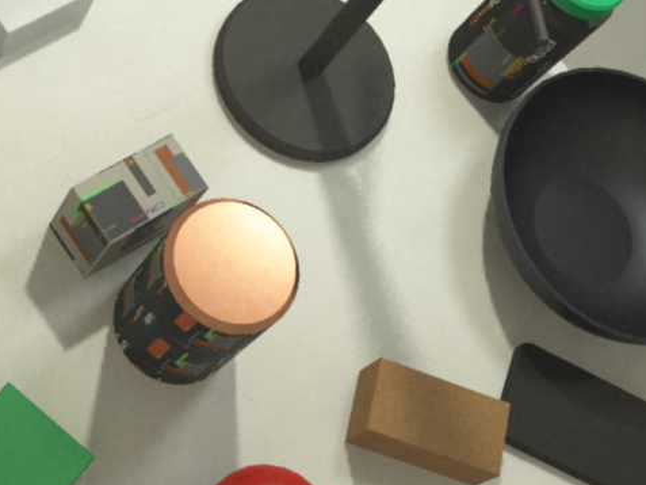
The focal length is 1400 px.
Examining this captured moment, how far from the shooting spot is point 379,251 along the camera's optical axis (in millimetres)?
880

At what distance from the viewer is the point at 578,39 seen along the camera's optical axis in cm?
87.6

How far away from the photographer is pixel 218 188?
0.85 metres

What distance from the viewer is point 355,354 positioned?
84.8 cm

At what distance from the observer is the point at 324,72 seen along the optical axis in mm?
894

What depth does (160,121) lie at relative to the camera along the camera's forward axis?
852mm

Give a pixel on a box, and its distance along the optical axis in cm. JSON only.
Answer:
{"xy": [126, 205], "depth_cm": 75.8}

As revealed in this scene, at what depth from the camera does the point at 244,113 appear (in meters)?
0.86

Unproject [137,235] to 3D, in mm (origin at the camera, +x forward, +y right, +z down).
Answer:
(773, -103, -4)

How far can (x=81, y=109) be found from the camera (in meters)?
0.83

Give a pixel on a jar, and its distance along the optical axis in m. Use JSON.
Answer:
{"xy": [569, 6], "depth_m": 0.843}

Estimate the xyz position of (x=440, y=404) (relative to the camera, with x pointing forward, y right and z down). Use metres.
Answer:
(0.821, 0.069, 0.094)

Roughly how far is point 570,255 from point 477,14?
0.17 meters

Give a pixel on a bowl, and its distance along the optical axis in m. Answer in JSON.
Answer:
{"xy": [622, 207], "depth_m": 0.962}

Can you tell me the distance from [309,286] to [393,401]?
0.09 m
